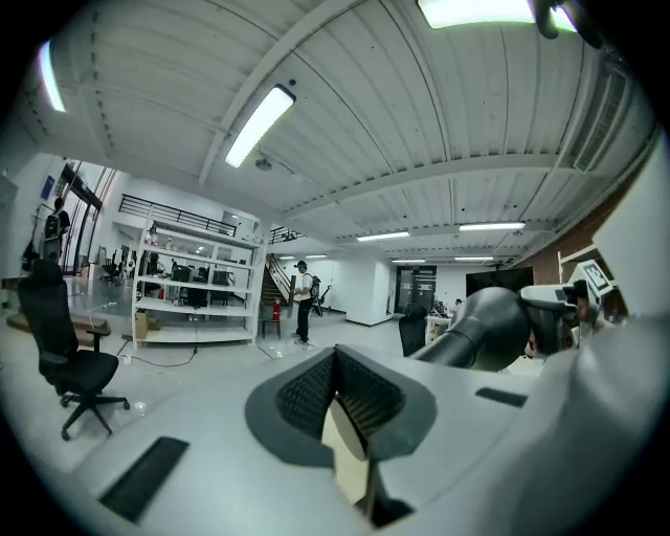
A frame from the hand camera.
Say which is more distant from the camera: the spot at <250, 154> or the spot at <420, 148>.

the spot at <250, 154>

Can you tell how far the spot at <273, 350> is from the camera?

8.4 ft

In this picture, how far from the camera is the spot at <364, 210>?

10.6 ft

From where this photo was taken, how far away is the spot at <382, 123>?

4.2 ft

